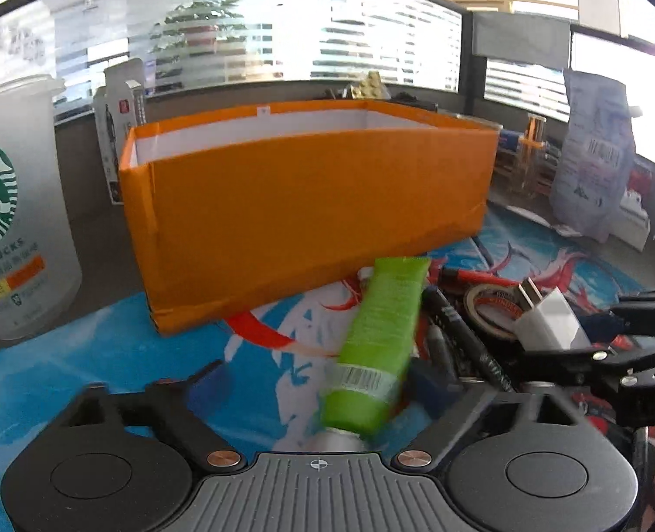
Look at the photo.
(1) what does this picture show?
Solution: a cluttered desk by some windows, with an open orange box, a green tube and a pile of pens and small items on a blue patterned mat, seen from just behind a black and grey gripper.
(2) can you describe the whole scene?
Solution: an open orange box sits on a blue mat with red and white artwork, with a green tube lying in front of it and a jumble of pens, a roll of tape and a white plug-like block to the right. a clear starbucks cup stands at the left edge, and a pale pouch stands at the back right near bright windows with blinds. the dark gripper fills the bottom of the view.
(3) What's the length of the vector from the spot at pixel (x=550, y=169) to the worktop mat located at (x=102, y=354)? Report lengths in cm. Use a full sentence.
Solution: A straight line from the spot at pixel (x=550, y=169) to the worktop mat located at (x=102, y=354) would be 60.3 cm long.
